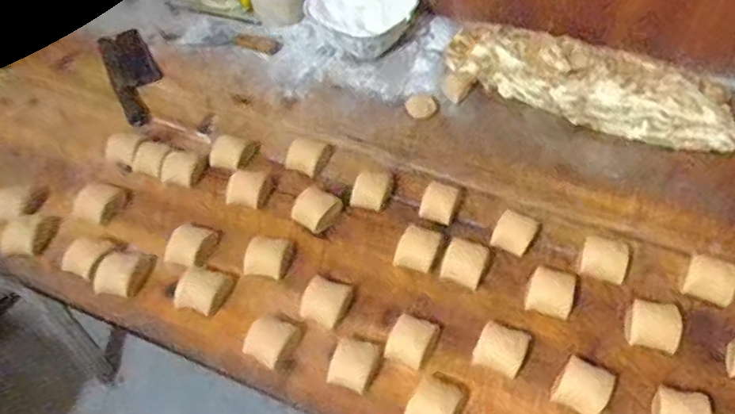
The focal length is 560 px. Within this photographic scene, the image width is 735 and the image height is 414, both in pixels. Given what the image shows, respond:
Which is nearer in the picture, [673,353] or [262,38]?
[673,353]

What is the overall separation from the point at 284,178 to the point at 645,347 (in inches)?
21.09

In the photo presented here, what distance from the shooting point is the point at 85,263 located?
76.4 cm

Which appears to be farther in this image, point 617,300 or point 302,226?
point 302,226

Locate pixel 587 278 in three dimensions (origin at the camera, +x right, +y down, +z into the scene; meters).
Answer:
(0.287, 0.094, 0.731)

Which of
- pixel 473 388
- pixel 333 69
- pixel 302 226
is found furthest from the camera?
pixel 333 69

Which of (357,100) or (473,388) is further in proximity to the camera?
(357,100)

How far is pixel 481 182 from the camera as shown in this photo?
0.853 m

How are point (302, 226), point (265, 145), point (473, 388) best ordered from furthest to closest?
point (265, 145), point (302, 226), point (473, 388)

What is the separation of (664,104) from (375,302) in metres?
0.538

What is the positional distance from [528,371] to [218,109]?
0.640m

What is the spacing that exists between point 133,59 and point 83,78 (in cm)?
9.4

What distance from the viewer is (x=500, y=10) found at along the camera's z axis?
3.410 ft

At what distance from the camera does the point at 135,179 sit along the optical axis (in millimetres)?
858

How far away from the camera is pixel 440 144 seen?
0.906 metres

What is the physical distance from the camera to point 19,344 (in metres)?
1.175

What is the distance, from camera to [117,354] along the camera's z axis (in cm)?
139.0

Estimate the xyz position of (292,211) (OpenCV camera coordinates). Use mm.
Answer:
(-106, 6, 796)

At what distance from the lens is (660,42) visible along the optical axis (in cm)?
96.8

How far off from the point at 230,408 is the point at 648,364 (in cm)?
101.1

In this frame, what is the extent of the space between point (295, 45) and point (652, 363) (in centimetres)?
77.6

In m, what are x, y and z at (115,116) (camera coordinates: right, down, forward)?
(-0.417, -0.150, 0.926)

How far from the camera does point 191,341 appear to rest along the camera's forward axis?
2.282ft
